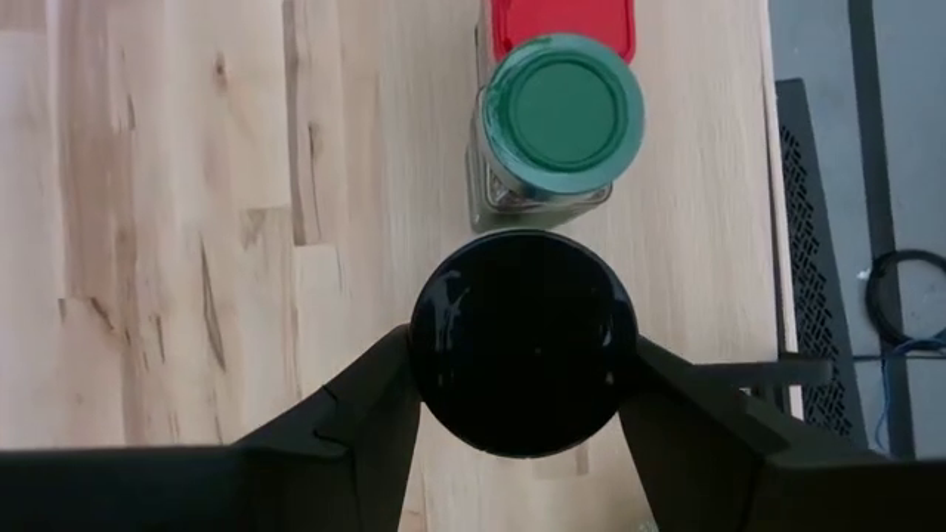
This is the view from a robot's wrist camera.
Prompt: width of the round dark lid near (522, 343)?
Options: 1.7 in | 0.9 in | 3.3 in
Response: 1.7 in

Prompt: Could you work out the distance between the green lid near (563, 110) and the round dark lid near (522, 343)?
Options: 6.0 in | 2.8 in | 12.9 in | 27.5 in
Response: 2.8 in

